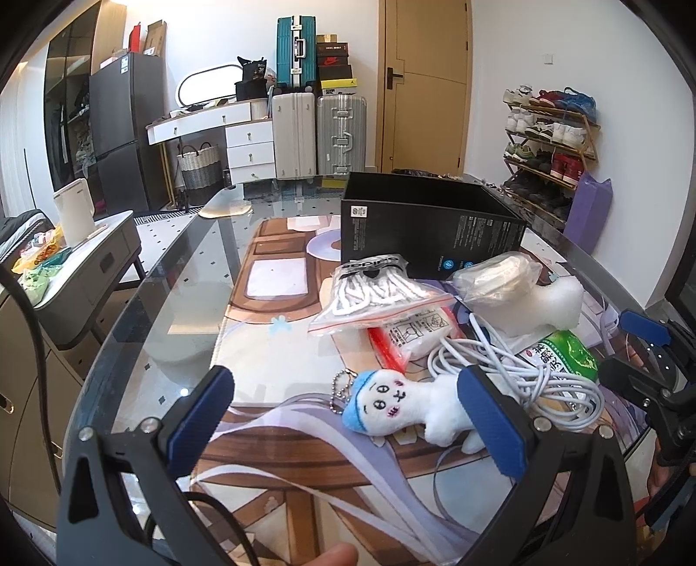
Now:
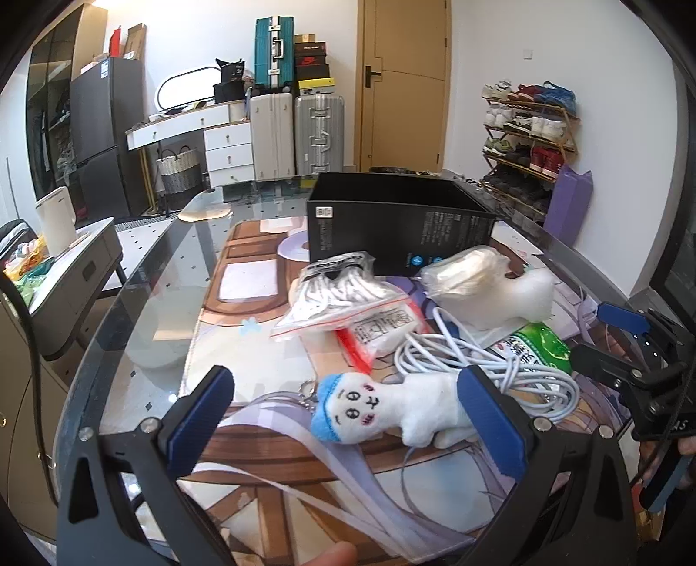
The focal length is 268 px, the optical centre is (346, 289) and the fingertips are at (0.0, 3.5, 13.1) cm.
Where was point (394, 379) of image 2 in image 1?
[426, 381]
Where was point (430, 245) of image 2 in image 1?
[463, 250]
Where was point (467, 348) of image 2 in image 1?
[498, 354]
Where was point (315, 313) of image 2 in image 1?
[356, 309]
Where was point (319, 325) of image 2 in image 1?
[362, 321]
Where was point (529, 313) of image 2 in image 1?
[558, 321]
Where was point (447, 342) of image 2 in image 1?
[483, 349]
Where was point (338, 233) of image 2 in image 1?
[371, 234]
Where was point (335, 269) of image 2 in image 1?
[372, 268]
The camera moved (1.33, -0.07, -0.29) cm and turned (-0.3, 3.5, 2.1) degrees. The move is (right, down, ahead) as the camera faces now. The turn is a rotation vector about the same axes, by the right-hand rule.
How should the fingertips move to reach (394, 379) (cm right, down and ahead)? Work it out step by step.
Match in image 1: (426, 381)
Lens distortion: too large to triangulate
Depth by eye ≈ 16.5 cm
Right of the camera ≈ 3.1 cm
Down from the camera ≈ 5.8 cm
From the fingertips = (right, down, depth) - fingertips = (3.1, 5.8, 16.5) - (0.0, 3.5, 13.1) = (3.1, 2.3, 3.4) cm
Would closing now pinch that exact spot? no
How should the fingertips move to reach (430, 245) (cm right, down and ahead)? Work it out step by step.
Match in image 1: (463, 250)
Lens distortion: too large to triangulate
Depth by eye ≈ 23.1 cm
Right of the camera ≈ 7.6 cm
Down from the camera ≈ -4.0 cm
From the fingertips = (right, down, depth) - fingertips = (7.6, -4.0, 23.1) - (0.0, 3.5, 13.1) = (7.6, -7.5, 10.0) cm
Would closing now pinch that exact spot? no
